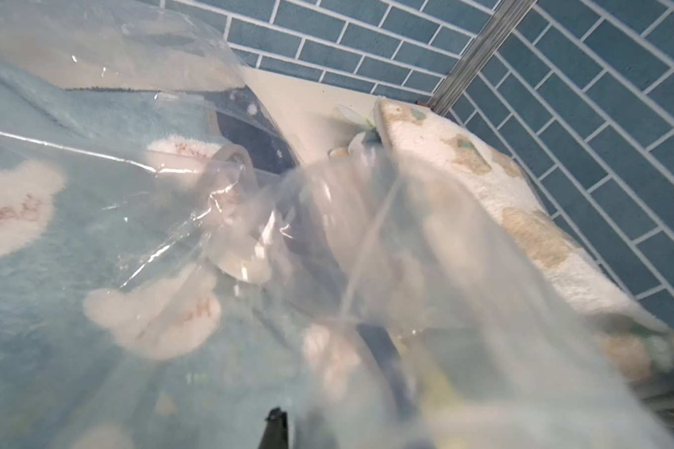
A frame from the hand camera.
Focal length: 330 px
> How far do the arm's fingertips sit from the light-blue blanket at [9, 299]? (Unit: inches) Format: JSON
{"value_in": 5.1}
